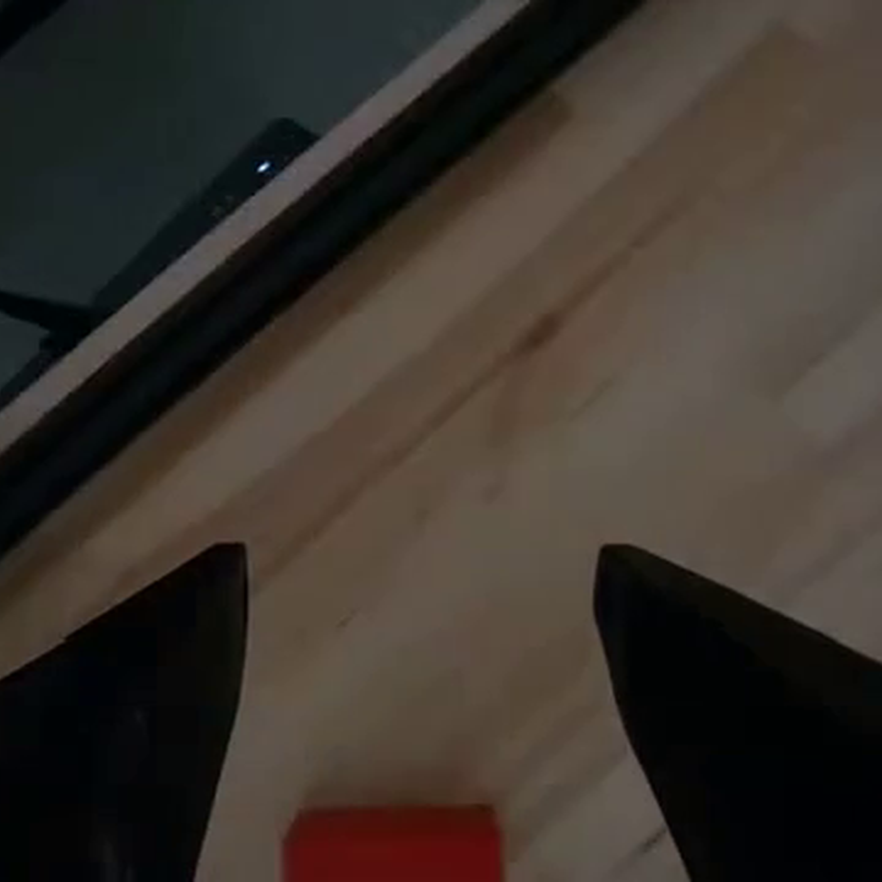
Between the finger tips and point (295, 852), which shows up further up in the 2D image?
In the 2D image, the finger tips appear further up.

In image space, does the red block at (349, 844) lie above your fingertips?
No.

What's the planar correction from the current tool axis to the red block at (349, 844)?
The gripper should go 13 mm to the left and 123 mm down.

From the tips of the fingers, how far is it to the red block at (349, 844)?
The gap is 143 mm.

